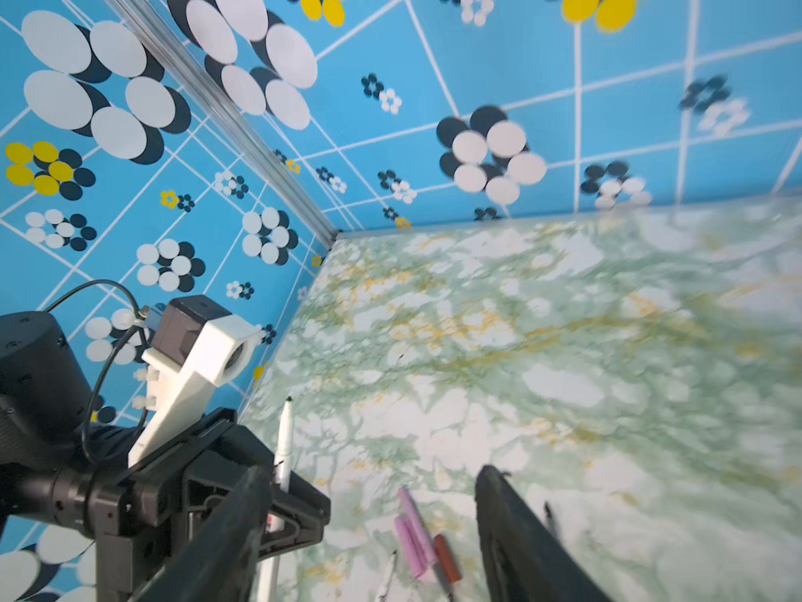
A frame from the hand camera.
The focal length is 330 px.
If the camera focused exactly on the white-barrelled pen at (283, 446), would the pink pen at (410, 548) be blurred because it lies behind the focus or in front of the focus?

behind the focus

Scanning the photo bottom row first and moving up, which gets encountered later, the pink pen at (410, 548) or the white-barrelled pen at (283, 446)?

the white-barrelled pen

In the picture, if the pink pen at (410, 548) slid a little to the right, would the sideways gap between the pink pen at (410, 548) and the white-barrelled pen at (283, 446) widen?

yes

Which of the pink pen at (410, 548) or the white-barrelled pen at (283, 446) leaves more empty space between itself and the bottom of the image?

the white-barrelled pen

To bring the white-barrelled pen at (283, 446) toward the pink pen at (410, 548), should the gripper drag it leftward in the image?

no

